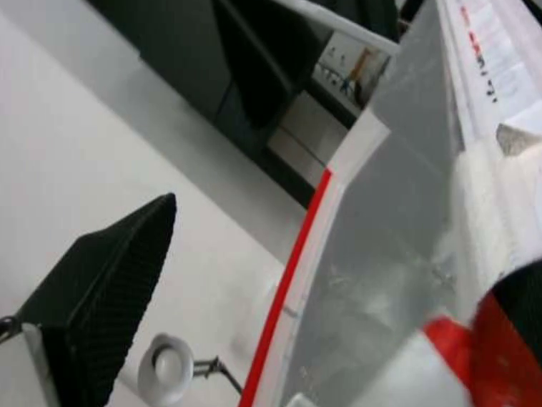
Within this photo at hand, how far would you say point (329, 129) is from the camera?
1.297m

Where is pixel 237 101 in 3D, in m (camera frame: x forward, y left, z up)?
(0.904, 0.086, 0.199)

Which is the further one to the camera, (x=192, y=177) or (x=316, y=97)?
(x=316, y=97)

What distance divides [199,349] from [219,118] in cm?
63.1

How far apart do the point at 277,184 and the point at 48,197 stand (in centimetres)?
63.4

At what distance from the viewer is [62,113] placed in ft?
3.107

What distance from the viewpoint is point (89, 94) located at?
3.061ft

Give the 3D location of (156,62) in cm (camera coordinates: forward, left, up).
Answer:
(81.8, 26.8, 24.8)

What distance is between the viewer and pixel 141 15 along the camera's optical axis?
0.857 m

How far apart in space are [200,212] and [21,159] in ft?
1.664

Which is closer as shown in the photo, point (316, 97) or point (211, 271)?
point (211, 271)

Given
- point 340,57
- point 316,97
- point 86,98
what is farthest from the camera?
point 340,57

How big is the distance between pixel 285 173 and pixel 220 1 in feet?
1.479

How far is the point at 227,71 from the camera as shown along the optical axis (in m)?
0.933

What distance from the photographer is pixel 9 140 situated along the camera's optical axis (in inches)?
38.20

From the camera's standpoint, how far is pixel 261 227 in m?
0.953

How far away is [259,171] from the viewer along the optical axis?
41.23 inches

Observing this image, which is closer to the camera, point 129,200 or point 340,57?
point 129,200

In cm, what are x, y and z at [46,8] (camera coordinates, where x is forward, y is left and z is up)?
(100.5, 64.1, 41.9)

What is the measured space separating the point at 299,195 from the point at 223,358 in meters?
0.506

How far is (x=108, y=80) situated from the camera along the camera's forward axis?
977mm

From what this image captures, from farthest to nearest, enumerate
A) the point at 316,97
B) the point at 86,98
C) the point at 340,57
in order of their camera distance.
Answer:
1. the point at 340,57
2. the point at 316,97
3. the point at 86,98

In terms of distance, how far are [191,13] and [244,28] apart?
171 millimetres
